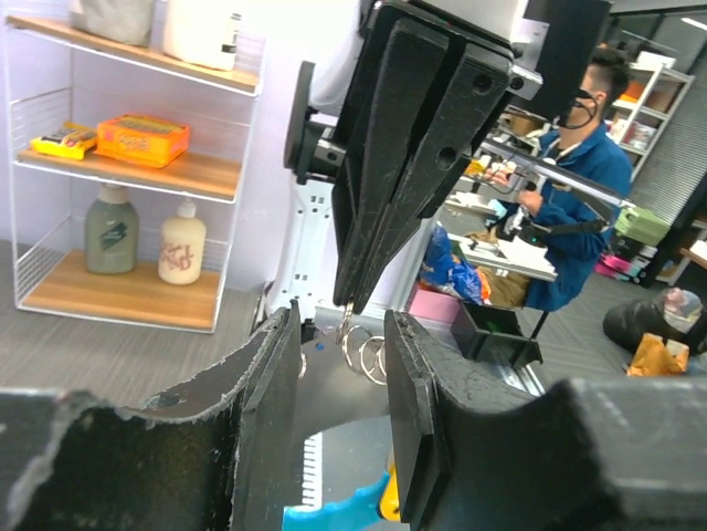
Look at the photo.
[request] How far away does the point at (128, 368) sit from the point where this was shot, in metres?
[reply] It's about 0.629 metres away.
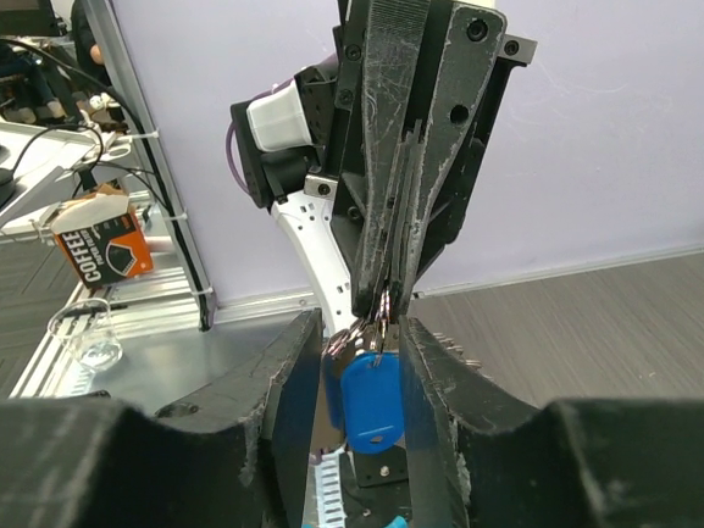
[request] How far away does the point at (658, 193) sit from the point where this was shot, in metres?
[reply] It's about 0.858 metres away.
